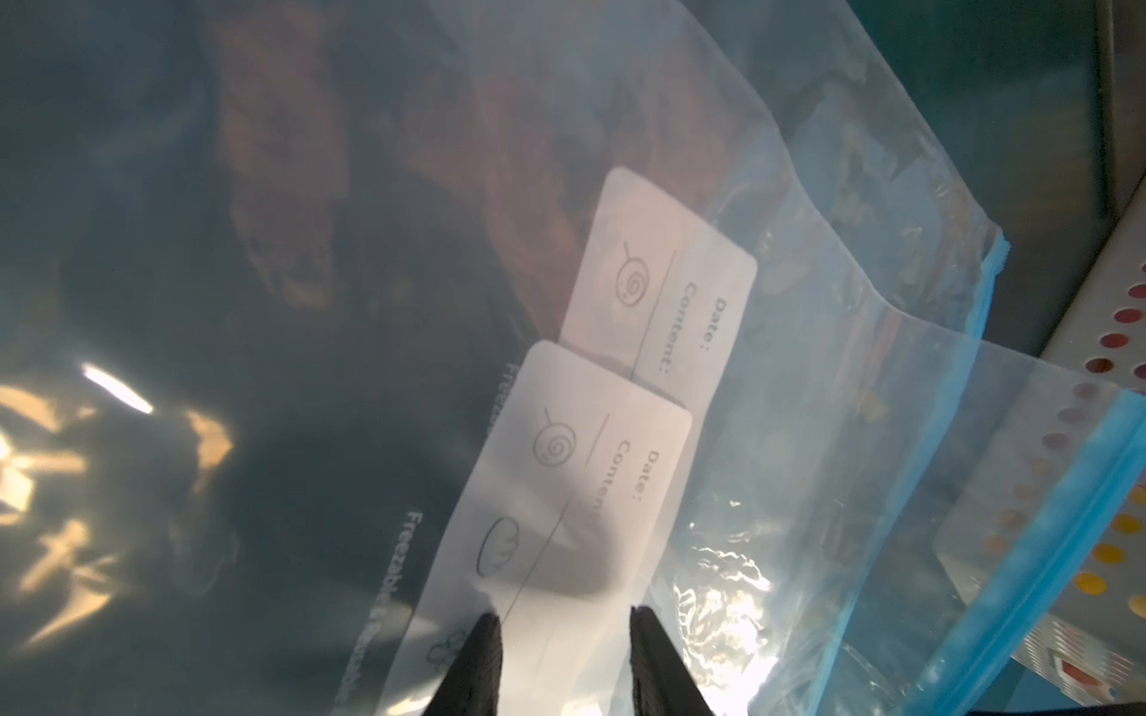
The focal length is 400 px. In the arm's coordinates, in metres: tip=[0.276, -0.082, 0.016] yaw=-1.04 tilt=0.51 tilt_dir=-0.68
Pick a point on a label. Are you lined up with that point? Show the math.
Label: at (551, 525)
Where the gripper would land: (557, 601)
Offset right in the picture ≈ -0.002 m
Offset up in the picture ≈ 0.021 m
Picture right, in the arm's axes = (cos(yaw), sin(yaw)) = (cos(-1.04), sin(-1.04)) = (0.506, -0.862)
Picture up, in the arm's axes = (-sin(yaw), cos(yaw)) = (0.862, 0.506)
Move = offset right × picture right + offset up × picture up = -0.002 × (0.506, -0.862) + 0.021 × (0.862, 0.506) = (0.017, 0.012) m
New position = tip + move = (0.276, -0.082) + (0.017, 0.012) = (0.293, -0.070) m
Length of the move = √(0.017² + 0.012²) = 0.021 m
Lined up (within 0.02 m)? 0.021 ≥ 0.02, so no
